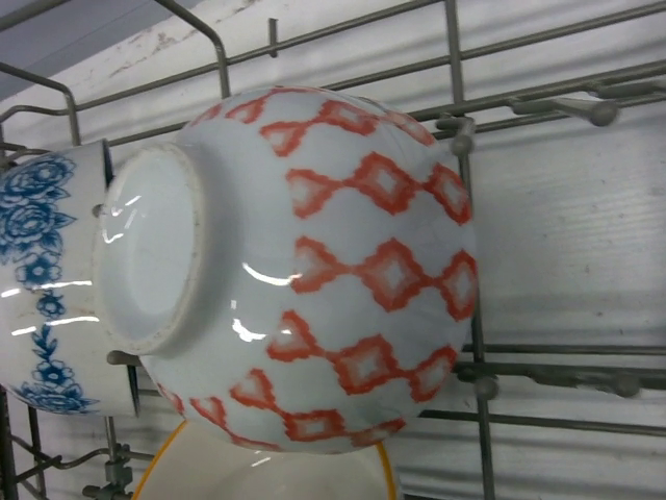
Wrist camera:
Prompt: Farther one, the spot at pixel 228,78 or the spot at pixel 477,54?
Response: The farther one is the spot at pixel 228,78.

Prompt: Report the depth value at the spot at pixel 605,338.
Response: Its depth is about 0.152 m.

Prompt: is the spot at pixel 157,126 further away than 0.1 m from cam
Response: Yep.

